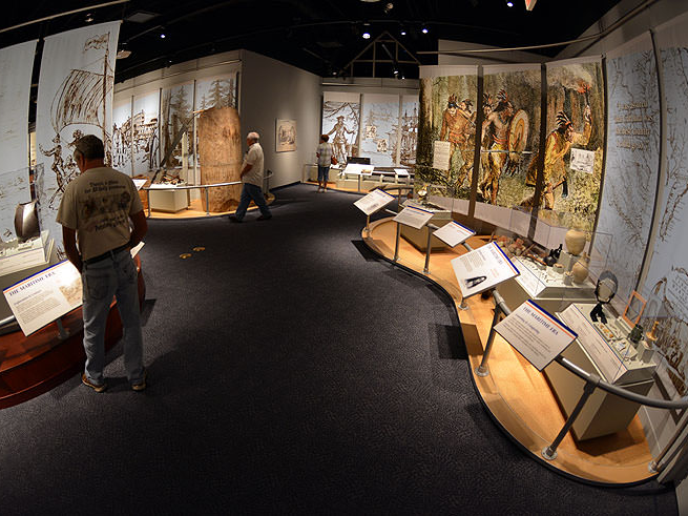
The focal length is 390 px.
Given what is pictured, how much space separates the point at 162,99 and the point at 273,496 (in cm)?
1251

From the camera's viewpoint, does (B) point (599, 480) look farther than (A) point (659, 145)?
No

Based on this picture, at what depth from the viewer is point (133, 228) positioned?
2.93 m

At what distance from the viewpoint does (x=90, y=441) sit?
2.60 metres

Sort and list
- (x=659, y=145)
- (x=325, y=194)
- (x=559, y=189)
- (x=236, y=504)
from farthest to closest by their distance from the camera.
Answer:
(x=325, y=194)
(x=559, y=189)
(x=659, y=145)
(x=236, y=504)

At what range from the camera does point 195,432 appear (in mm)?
2721

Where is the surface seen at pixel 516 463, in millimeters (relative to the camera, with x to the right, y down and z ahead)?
(1136, 1361, 2604)

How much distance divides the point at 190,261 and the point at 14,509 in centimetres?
420

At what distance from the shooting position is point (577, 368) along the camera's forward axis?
2.46 m

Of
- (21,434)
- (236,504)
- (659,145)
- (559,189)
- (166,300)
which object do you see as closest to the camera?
(236,504)

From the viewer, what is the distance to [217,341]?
3.87m

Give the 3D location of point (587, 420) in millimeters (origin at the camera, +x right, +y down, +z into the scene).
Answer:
(1670, 1118, 2722)

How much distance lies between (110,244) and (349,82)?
13.8 meters

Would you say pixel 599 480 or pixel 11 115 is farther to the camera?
pixel 11 115

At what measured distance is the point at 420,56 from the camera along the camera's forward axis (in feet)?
46.3

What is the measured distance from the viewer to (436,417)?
2995 mm

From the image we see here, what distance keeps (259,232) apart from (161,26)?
6386 millimetres

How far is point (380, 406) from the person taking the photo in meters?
3.08

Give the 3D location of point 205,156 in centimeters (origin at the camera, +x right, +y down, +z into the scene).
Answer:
(-321, -236, 885)

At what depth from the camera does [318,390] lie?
127 inches

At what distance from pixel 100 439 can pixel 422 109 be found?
7279 mm

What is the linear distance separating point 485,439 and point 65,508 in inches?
105

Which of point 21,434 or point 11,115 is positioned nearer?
point 21,434
